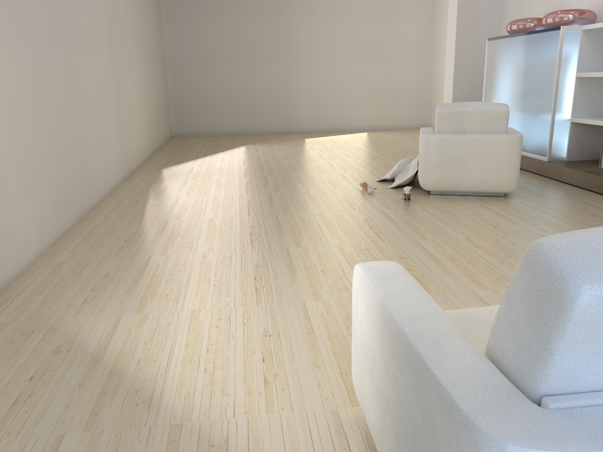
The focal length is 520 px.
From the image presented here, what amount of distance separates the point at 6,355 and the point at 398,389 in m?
1.79

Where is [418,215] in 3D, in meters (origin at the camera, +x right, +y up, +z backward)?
(0.96, 0.09, -4.27)

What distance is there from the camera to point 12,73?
3173mm

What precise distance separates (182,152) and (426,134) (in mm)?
4635

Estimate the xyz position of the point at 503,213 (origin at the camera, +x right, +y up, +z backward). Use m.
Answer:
(1.64, 0.10, -4.25)

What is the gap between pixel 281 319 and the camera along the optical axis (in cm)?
247

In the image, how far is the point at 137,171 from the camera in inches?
261

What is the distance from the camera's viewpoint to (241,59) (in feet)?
34.2

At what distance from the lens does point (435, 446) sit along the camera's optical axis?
3.17 feet

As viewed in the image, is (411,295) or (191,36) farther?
(191,36)

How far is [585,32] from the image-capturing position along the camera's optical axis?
538cm

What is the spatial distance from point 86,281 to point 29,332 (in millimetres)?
630

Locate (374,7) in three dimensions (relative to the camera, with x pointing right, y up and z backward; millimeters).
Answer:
(1456, 4367, -10453)

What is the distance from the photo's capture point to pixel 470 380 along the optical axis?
929 millimetres

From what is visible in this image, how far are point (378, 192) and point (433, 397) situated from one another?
4.25 meters

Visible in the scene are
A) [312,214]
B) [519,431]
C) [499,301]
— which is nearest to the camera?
[519,431]

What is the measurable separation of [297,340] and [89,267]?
1619 mm

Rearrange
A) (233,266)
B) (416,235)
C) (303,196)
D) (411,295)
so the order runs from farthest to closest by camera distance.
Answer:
(303,196) > (416,235) > (233,266) > (411,295)

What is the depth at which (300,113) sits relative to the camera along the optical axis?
1084cm

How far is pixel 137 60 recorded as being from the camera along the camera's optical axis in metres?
7.27

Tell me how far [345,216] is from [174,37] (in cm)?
744

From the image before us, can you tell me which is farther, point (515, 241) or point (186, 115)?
point (186, 115)
